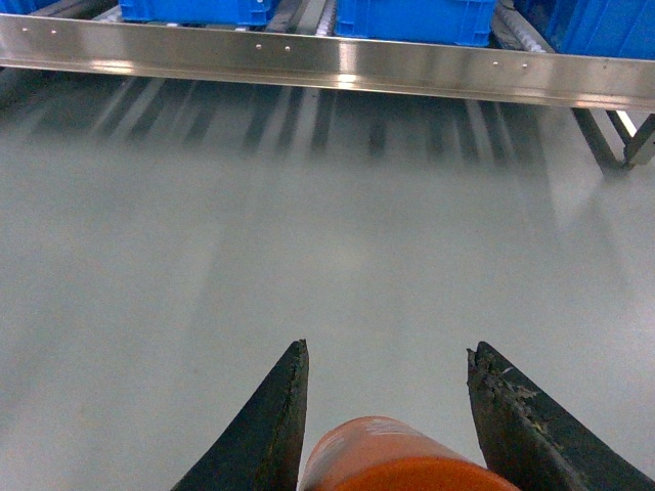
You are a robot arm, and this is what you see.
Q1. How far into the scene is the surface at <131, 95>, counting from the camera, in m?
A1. 1.322 m

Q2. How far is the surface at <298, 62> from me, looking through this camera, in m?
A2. 0.830 m

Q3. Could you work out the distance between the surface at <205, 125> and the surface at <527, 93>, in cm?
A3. 87.9 cm

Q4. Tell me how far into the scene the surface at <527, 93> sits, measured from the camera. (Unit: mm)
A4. 838 mm

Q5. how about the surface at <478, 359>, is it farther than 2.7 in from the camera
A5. yes

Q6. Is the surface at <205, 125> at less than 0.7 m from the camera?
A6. no

